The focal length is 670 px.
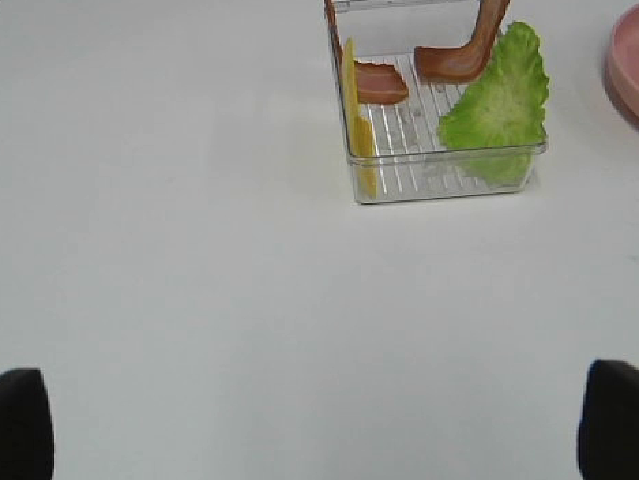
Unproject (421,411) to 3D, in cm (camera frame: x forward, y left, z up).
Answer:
(37.8, -5.7, -9.6)

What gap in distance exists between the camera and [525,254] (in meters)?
0.447

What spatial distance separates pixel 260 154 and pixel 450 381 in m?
0.228

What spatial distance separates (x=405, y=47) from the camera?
589mm

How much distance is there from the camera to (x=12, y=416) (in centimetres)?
10.5

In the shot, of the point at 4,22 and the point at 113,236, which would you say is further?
the point at 4,22

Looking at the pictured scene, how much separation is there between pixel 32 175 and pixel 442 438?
1.154 ft

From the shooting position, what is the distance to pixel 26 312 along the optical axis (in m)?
0.427

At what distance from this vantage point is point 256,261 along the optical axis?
1.475 ft

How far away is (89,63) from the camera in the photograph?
0.595 metres

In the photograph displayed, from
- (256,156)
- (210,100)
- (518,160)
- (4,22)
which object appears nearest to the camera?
(518,160)

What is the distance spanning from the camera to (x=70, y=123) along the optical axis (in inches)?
21.44

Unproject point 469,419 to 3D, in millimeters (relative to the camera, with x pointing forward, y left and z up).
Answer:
(374, -83, -99)

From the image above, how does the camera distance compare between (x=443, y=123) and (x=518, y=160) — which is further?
(x=443, y=123)

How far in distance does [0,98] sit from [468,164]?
39.0 cm

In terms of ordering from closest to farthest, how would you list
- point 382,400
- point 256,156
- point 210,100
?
point 382,400, point 256,156, point 210,100

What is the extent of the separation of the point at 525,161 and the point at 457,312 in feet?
0.384

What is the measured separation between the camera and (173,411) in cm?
38.2

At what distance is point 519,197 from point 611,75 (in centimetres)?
14.9

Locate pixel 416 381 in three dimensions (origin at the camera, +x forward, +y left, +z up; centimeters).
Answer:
(39.0, -5.6, -8.1)

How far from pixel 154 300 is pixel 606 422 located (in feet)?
1.162

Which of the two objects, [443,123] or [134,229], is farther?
[443,123]

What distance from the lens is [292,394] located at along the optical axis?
1.267 feet
